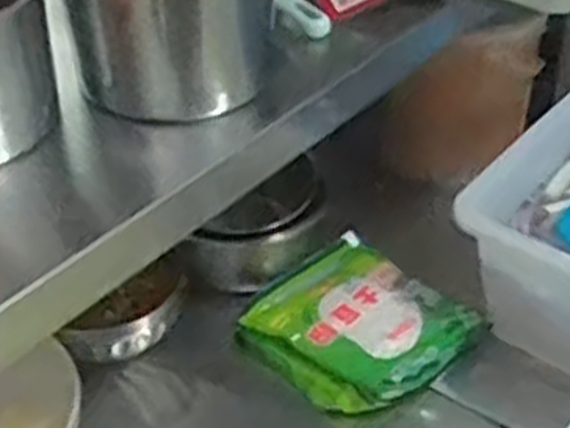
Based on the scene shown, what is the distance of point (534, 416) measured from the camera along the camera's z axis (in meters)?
0.926

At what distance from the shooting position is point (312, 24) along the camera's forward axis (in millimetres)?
790

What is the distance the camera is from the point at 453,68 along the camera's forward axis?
1152 millimetres

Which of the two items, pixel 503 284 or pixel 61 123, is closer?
pixel 61 123

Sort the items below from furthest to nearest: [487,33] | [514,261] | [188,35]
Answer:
[487,33] > [514,261] > [188,35]

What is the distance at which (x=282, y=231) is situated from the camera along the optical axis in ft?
3.293

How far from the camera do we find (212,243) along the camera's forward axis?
3.225 feet

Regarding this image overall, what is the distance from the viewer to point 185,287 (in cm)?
95.9

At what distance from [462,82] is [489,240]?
0.344m

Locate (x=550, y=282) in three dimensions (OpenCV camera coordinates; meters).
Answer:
(0.232, 0.060, 0.871)

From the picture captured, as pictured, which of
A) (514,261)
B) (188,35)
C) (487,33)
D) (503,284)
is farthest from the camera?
(487,33)

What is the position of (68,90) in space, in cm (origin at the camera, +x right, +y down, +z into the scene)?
(-14.7, -8.4, 70.4)

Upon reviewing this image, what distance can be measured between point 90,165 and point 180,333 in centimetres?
28.2

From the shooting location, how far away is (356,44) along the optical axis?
2.726 ft

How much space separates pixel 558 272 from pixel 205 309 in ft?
1.116

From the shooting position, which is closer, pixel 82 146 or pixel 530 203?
pixel 82 146

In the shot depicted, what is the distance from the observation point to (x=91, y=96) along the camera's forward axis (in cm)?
70.8

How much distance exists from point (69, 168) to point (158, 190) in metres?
0.070

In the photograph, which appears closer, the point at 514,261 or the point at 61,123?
the point at 61,123

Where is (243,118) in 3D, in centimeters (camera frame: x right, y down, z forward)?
(-3.1, -7.3, 77.3)

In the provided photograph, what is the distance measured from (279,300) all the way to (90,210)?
0.268 meters

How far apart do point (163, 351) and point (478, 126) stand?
473 millimetres

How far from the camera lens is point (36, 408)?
0.870 metres
